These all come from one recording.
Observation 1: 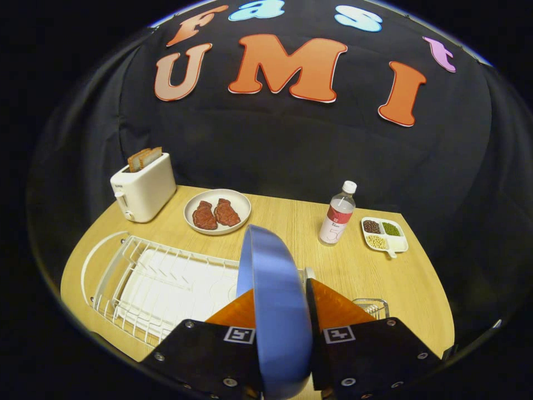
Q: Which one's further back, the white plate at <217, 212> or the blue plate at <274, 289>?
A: white plate
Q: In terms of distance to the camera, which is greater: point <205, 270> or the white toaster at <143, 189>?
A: white toaster at <143, 189>
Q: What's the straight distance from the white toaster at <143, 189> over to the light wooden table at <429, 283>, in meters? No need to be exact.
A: 0.82
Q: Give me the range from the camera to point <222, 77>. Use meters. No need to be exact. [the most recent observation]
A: 0.46
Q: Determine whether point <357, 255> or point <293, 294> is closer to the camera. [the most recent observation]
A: point <293, 294>
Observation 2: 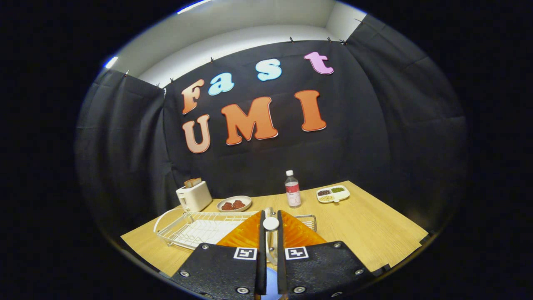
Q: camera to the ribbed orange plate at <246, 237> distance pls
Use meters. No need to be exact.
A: 0.08
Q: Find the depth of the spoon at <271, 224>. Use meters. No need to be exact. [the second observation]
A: 0.10
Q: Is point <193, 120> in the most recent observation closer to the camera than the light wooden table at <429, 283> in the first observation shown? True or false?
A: False.
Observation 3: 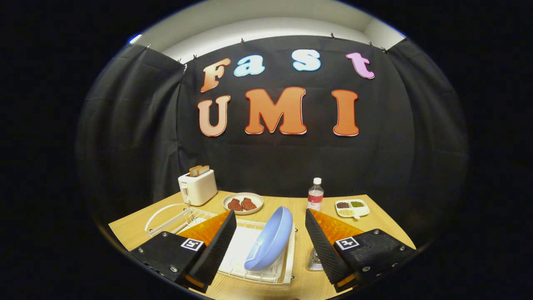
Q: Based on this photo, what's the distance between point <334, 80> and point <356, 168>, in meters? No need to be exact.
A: 0.59
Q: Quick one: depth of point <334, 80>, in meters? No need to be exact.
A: 0.60
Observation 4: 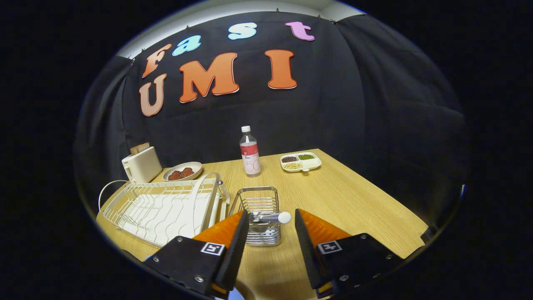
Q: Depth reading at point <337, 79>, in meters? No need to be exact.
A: 0.58
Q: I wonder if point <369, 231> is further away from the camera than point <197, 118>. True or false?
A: False.
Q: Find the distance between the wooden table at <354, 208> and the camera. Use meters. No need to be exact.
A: 0.25
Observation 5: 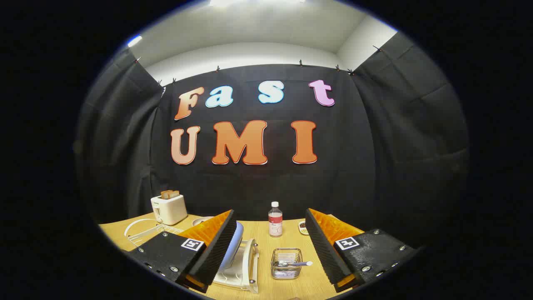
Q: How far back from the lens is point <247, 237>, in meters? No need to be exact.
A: 0.47
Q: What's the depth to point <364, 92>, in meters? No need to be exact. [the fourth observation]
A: 0.58
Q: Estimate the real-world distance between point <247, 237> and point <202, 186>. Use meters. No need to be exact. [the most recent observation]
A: 0.48
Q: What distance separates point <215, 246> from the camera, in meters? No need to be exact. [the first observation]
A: 0.40
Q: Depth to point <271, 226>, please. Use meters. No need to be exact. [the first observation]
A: 0.47
